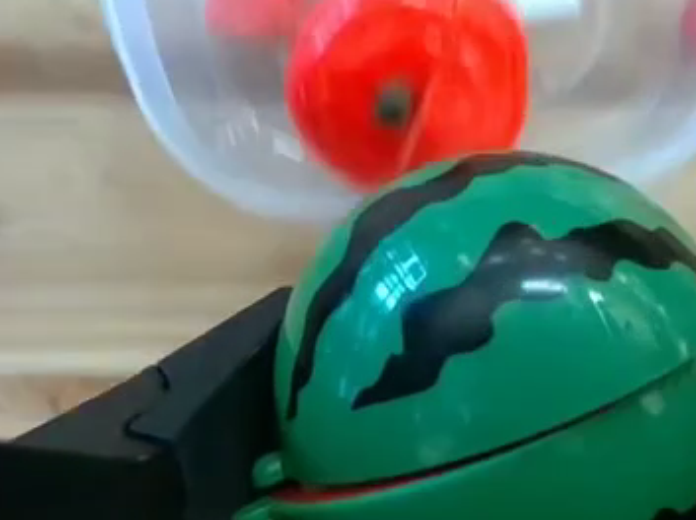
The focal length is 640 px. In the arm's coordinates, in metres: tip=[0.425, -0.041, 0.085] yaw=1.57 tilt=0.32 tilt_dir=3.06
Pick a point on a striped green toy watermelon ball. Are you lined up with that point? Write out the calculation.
Striped green toy watermelon ball: at (499, 363)
Going straight down, the gripper lands at: (490, 317)
Gap right in the image ≈ -0.004 m
Gap up in the image ≈ 0.005 m, after correcting for the viewing angle (in raw pixels, the point is below the landing spot)
Image right, in the arm's axes = (cos(yaw), sin(yaw)) = (cos(1.57), sin(1.57)) = (0.001, 1.000)
Image up, in the arm's axes = (-sin(yaw), cos(yaw)) = (-1.000, 0.001)
Move = gap right × image right + gap up × image up = -0.004 × (0.001, 1.000) + 0.005 × (-1.000, 0.001) = (-0.005, -0.004) m
Goal = tip + move = (0.425, -0.041) + (-0.005, -0.004) = (0.420, -0.045) m
Distance to move = √((-0.005)² + (-0.004)²) = 0.006 m
Lined up (within 0.02 m)? 0.006 < 0.02, so yes
